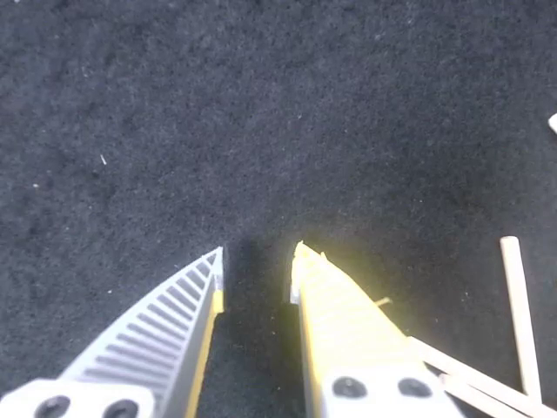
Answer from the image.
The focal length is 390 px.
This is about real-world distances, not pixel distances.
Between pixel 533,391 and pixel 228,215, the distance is 128 mm.
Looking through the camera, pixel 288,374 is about 136 mm away.
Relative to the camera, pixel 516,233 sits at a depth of 143 mm.
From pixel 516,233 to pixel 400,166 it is 50 mm.
